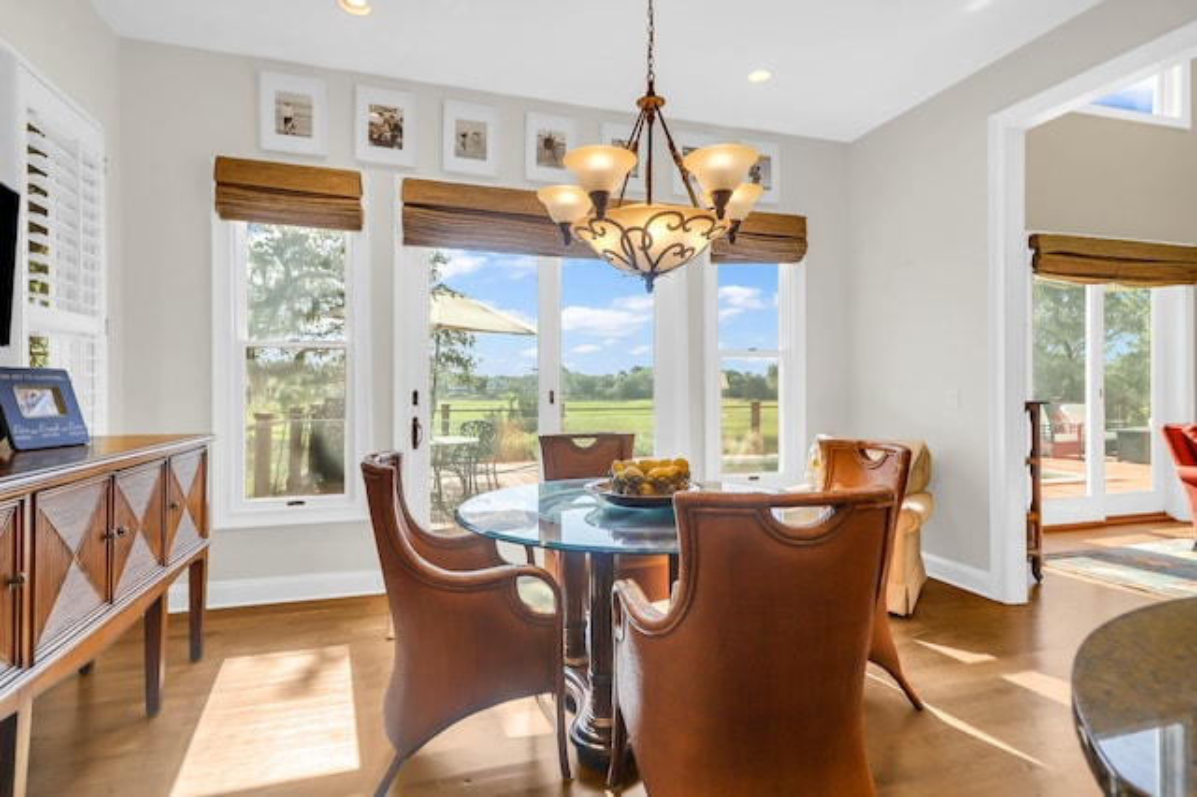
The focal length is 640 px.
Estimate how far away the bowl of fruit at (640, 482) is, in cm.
218.6
